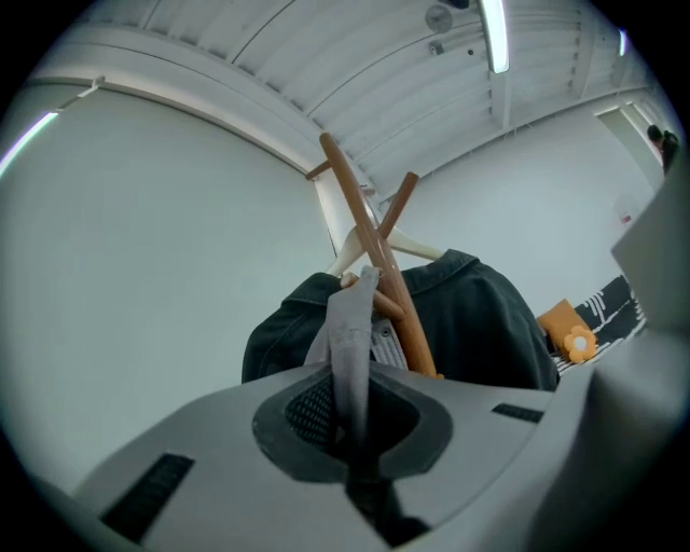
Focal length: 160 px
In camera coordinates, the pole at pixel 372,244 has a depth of 223 mm.
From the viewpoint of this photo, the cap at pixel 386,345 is 155 mm away.
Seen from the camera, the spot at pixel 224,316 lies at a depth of 452 mm.
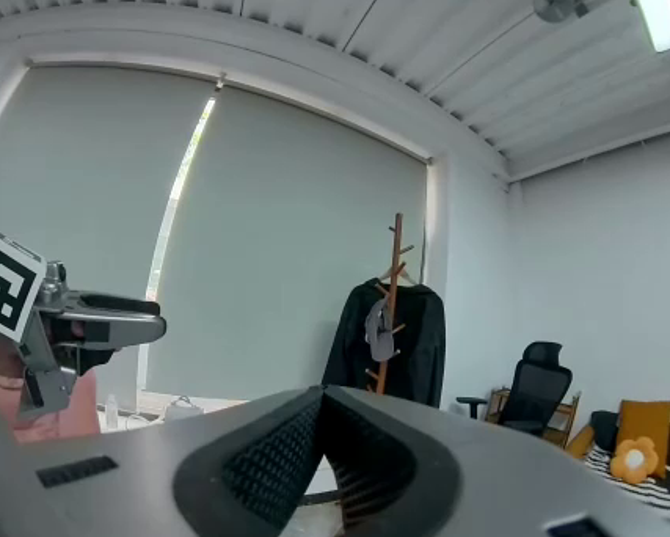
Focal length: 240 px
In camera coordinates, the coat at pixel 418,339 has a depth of 1030 mm.
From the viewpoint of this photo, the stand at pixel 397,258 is 1185 mm away.
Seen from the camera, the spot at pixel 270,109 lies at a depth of 1547 mm.
